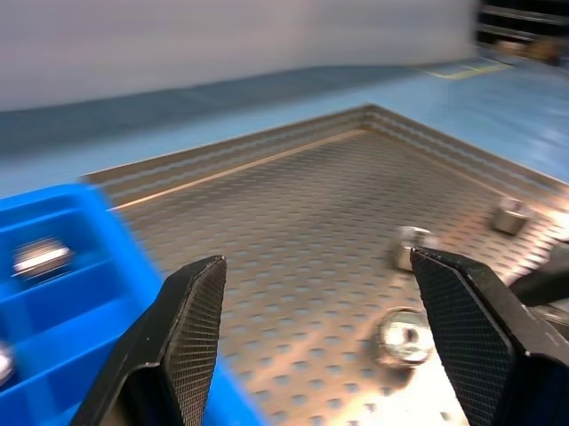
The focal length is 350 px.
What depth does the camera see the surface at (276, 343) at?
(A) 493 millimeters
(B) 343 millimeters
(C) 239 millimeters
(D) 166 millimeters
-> C
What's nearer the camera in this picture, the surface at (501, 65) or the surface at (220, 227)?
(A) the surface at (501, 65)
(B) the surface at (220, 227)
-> B
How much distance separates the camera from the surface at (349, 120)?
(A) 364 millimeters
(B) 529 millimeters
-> B
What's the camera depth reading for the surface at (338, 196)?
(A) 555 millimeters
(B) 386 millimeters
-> B
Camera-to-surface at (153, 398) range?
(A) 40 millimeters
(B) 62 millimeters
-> B
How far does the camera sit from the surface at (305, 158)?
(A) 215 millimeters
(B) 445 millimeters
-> B
